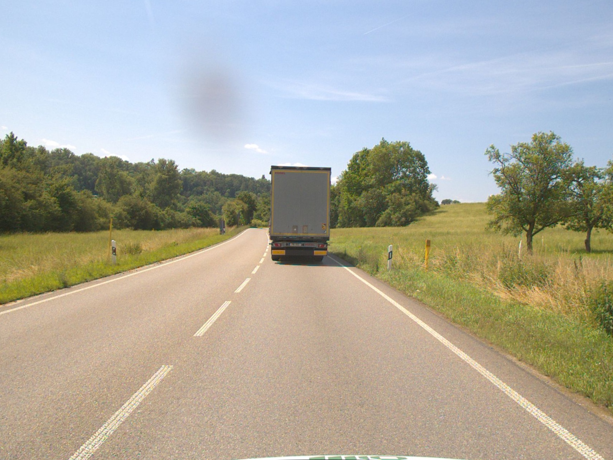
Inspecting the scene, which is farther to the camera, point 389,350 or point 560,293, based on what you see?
point 560,293

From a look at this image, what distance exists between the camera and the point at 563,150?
29.1 meters

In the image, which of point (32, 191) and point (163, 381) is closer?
point (163, 381)

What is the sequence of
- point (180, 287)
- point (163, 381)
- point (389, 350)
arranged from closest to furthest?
point (163, 381), point (389, 350), point (180, 287)

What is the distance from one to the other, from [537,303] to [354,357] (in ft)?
17.9

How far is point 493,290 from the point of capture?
13.0 metres

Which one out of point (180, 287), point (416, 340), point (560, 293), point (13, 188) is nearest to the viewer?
point (416, 340)

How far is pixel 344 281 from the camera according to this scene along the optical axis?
17.9 m

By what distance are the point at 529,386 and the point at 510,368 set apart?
2.51 ft

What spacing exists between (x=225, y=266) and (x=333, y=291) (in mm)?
9150

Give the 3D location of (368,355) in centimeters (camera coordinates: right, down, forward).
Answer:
(76, 146, 754)

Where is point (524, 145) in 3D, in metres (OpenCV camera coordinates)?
(11.03, -4.09, 30.97)

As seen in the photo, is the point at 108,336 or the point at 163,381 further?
the point at 108,336

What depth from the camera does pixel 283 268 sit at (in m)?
23.2

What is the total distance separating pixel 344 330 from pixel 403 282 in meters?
7.80

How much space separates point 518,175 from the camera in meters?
30.7

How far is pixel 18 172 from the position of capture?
71.5 m

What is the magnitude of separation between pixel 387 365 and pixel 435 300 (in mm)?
6298

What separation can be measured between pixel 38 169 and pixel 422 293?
70.0 m

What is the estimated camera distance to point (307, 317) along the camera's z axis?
427 inches

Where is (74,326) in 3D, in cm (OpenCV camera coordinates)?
(-349, 139, 945)

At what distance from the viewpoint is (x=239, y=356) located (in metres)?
7.46

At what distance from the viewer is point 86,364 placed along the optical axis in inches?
273
